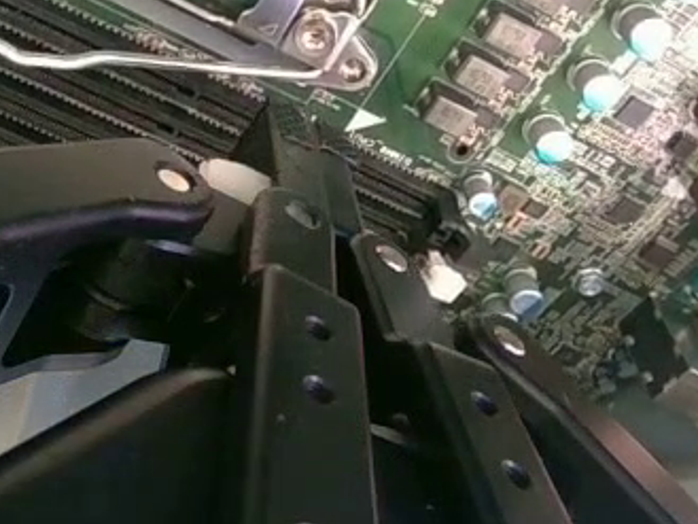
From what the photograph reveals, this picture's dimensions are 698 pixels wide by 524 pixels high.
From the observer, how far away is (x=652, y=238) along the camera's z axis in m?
0.213

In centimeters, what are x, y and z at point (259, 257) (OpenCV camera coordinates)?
(-1.1, -0.1, 10.4)

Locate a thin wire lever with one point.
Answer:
(88, 58)

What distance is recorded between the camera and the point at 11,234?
3.26 inches

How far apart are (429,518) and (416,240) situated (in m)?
0.116

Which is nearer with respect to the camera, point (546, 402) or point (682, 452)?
point (546, 402)

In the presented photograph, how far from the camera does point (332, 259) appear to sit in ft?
0.372

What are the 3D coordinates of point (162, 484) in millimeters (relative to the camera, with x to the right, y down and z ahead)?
(-16, 19, 72)

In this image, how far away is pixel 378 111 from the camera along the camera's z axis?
0.605 ft

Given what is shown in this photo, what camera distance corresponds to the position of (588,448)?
108 millimetres

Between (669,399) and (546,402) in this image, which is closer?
(546,402)

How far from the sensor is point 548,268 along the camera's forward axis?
0.216 meters

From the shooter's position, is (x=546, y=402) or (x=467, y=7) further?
(x=467, y=7)

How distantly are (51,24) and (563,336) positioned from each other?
0.151m

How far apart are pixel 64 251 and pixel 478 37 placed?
0.363 feet

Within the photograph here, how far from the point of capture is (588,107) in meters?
0.178

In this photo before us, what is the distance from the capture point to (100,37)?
0.545ft

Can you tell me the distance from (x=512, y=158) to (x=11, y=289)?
133 millimetres
